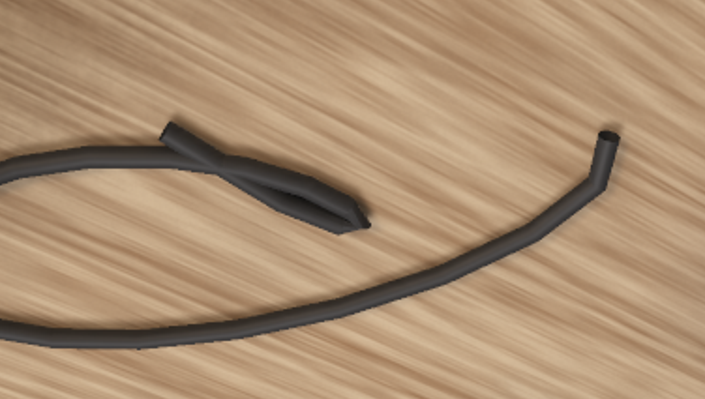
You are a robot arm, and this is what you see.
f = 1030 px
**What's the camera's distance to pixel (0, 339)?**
10.7in

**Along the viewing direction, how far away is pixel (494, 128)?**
9.3in

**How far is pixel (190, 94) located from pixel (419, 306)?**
3.1in

